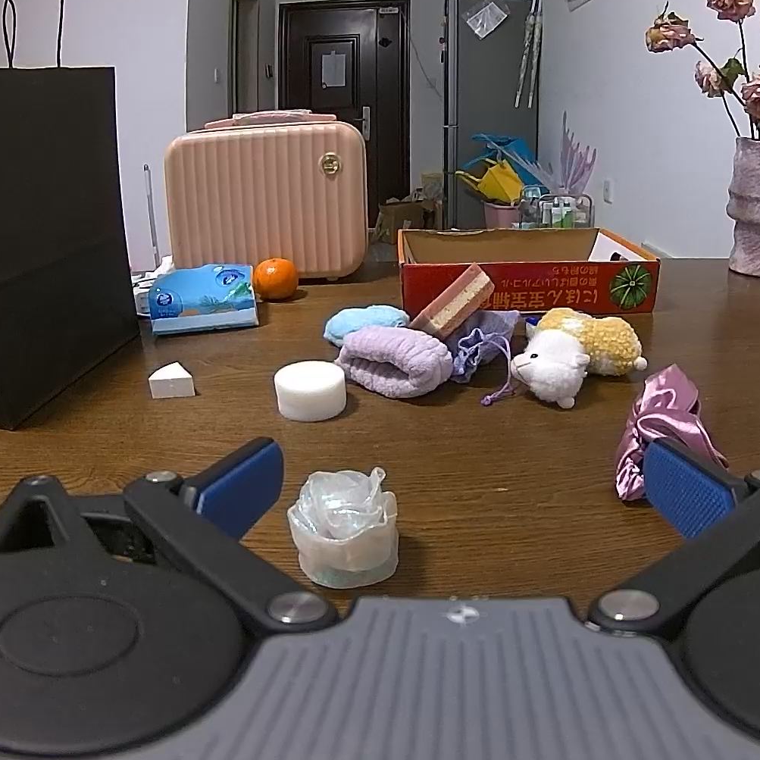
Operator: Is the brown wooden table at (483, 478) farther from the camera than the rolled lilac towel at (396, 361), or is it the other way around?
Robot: the rolled lilac towel
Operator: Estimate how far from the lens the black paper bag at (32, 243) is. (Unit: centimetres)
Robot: 41.7cm
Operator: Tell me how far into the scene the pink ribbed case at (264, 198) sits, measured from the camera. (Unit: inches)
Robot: 30.4in
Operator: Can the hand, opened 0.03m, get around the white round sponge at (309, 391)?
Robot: no
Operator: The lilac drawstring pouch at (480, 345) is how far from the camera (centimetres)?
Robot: 49.9cm
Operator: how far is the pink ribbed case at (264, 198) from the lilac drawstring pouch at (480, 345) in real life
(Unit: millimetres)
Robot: 450mm
